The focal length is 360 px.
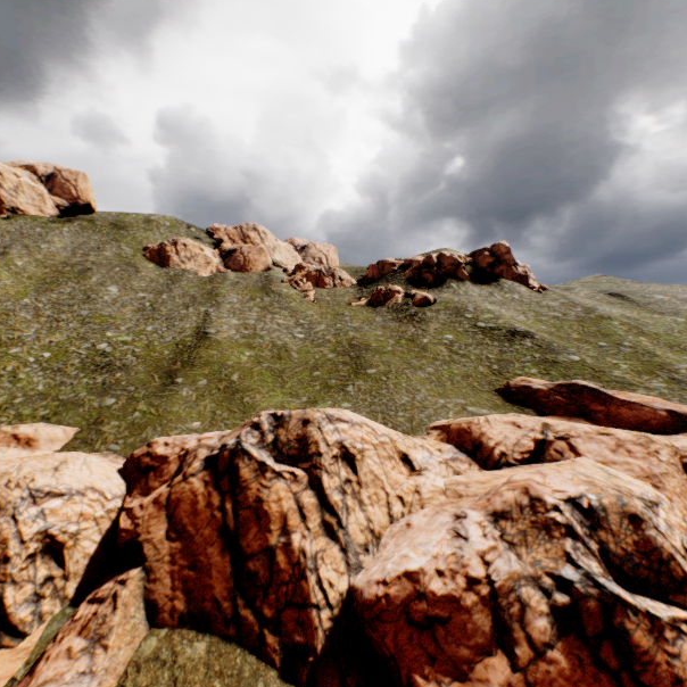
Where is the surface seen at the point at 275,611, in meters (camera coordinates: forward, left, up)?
(16.39, 3.09, -12.20)

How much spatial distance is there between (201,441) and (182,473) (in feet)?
7.69

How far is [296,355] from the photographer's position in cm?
4615

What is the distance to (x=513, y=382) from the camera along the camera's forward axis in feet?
124

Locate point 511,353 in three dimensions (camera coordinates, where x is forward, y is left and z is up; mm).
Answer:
(44372, -20408, -1211)

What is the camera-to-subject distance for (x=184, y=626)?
1702cm

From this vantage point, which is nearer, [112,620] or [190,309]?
[112,620]

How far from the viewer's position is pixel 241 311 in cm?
5664

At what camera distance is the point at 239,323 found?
5261cm

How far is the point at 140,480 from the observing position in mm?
22764

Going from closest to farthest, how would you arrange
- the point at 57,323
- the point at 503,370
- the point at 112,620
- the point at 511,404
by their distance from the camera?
the point at 112,620 < the point at 511,404 < the point at 503,370 < the point at 57,323

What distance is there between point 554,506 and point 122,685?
20.2 meters

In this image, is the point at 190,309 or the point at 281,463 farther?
the point at 190,309

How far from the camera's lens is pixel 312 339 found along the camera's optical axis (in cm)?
5093

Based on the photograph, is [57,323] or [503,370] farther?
[57,323]

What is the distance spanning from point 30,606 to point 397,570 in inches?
689

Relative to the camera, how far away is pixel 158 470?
74.1ft

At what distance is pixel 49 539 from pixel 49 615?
349cm

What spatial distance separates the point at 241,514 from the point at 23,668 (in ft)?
35.3

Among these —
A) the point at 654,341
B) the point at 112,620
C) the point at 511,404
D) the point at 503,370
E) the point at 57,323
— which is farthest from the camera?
the point at 57,323

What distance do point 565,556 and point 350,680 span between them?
10.2 m

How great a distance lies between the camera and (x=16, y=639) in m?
16.4

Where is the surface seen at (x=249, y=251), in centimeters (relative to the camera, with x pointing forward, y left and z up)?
(7456, 1920, 1865)
